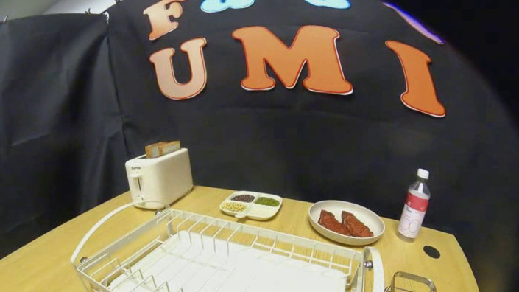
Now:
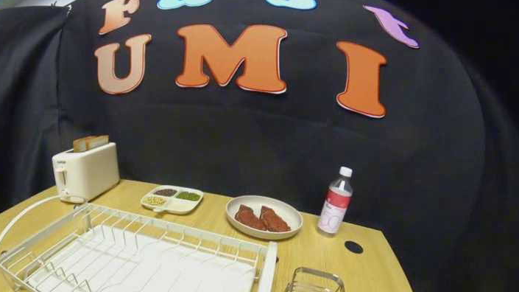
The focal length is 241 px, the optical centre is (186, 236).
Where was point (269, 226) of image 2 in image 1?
[353, 231]
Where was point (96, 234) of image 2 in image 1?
[180, 241]
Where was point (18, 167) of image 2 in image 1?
[85, 174]
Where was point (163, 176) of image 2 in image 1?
[237, 182]
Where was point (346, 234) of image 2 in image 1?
[423, 239]
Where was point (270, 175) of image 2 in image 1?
[343, 178]
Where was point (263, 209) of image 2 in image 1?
[344, 214]
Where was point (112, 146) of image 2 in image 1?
[184, 151]
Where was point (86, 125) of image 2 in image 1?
[150, 132]
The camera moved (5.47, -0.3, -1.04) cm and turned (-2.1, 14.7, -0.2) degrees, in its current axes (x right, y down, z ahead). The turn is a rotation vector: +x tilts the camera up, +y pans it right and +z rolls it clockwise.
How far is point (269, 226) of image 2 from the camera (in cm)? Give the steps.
Match in image 1: (353, 231)
Lens distortion: too large to triangulate
Depth by eye ≈ 52.3 cm
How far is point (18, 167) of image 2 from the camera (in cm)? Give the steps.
Match in image 1: (85, 174)
Lens distortion: too large to triangulate
Depth by eye ≈ 84.5 cm
